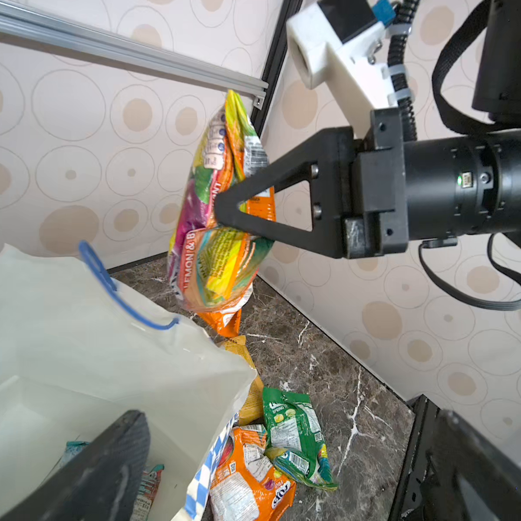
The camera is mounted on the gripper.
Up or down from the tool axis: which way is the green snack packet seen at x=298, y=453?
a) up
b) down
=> b)
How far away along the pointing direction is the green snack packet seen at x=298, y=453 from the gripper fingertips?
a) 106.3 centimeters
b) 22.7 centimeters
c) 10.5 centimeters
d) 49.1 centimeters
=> b)
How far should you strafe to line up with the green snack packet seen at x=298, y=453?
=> Right: 1.3 centimeters
